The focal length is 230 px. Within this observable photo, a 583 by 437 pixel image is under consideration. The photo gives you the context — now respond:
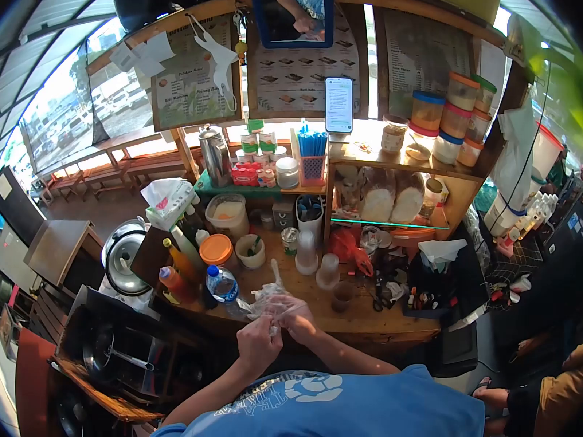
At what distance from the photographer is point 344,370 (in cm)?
39.3

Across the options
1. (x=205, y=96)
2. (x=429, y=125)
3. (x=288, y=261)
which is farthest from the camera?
(x=288, y=261)

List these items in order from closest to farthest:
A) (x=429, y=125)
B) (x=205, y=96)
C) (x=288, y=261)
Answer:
(x=429, y=125)
(x=205, y=96)
(x=288, y=261)

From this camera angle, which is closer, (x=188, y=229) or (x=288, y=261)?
(x=188, y=229)

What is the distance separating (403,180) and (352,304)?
47.9cm

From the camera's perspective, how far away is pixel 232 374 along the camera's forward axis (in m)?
0.353

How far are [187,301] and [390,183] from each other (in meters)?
0.884

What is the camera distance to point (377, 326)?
2.316 feet

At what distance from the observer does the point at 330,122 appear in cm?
58.2

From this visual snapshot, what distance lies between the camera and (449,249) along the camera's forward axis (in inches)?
25.19

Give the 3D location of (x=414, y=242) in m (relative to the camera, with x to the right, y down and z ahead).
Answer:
(0.468, 0.086, 0.757)

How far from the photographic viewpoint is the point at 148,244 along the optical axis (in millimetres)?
716

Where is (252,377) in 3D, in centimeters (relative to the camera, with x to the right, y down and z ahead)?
(-7.4, 31.3, 35.5)

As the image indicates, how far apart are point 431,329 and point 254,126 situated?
104.3 centimetres

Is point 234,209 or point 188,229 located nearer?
point 188,229

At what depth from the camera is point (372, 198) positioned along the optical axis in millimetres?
643

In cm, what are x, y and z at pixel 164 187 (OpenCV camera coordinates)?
(-44.1, -11.2, 68.8)

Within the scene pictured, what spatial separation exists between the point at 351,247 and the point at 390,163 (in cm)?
36.4

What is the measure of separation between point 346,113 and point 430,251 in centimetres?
52.7

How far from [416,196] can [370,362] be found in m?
0.489

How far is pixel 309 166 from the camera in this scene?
85.7cm

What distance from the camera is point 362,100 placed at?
0.561 meters
